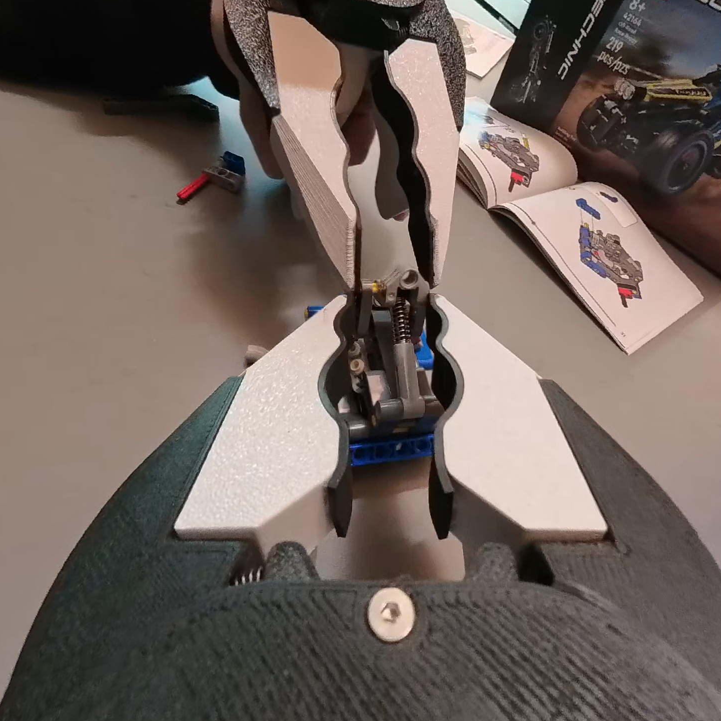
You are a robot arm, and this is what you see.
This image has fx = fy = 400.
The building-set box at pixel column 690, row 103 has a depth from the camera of 240 millimetres.
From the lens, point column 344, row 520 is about 81 millimetres away.
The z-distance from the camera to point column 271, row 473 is 75 millimetres.
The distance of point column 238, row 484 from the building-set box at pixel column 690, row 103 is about 351 millimetres.
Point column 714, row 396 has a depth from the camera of 223 millimetres.
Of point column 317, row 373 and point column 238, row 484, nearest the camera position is point column 238, row 484.
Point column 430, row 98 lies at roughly 154 millimetres from the camera.
